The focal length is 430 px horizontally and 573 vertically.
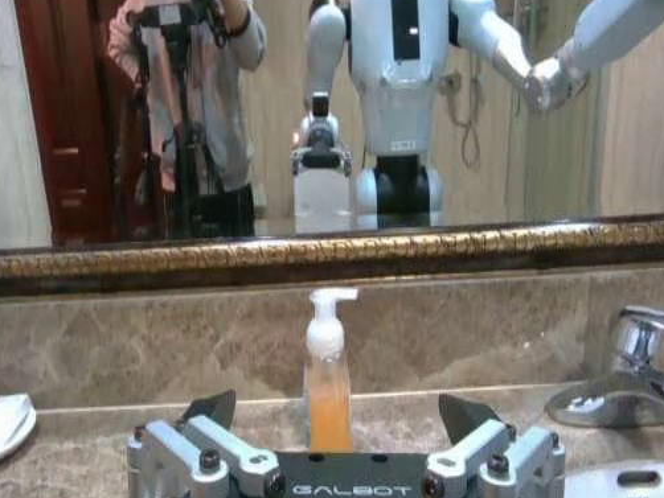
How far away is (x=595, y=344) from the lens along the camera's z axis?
58.5cm

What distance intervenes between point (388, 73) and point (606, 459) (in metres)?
0.549

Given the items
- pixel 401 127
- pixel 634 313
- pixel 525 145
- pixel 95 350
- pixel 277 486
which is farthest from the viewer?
pixel 525 145

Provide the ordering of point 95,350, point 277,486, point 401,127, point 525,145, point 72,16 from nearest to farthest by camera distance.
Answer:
point 277,486
point 95,350
point 401,127
point 72,16
point 525,145

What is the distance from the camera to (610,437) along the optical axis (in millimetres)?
504

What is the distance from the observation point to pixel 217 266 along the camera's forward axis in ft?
1.742

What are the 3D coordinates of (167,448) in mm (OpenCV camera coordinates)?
(-49, 44, 124)

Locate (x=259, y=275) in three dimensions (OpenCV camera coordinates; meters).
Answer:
(-0.092, 0.025, 0.543)

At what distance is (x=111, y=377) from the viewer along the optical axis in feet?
1.833

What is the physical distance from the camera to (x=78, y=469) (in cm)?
47.3

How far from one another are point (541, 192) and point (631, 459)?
2263mm

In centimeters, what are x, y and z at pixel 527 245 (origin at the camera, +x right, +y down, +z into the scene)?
(24.2, -0.4, 54.4)

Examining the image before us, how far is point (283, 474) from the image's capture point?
0.384ft

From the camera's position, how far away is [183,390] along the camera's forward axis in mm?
566

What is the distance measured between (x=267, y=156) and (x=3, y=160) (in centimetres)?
192.7

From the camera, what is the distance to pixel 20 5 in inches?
41.96

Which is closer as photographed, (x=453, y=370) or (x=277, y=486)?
(x=277, y=486)

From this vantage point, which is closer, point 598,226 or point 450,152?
point 598,226

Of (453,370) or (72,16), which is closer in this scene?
(453,370)

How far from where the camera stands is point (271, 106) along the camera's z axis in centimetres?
283.4

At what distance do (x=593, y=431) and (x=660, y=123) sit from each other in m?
1.658

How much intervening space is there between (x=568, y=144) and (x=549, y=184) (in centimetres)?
21.7

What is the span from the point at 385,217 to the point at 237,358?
0.368 metres
